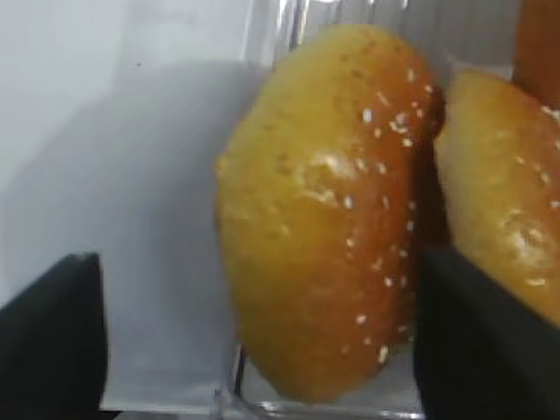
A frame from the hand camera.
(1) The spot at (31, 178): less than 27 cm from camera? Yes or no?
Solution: yes
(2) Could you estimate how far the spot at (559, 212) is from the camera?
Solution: ~16.4 cm
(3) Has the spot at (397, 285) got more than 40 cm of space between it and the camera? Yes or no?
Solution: no
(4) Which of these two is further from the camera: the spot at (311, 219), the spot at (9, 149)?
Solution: the spot at (9, 149)
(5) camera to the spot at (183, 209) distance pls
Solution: ~22.1 cm
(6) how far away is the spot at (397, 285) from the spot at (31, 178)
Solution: ~10.7 cm
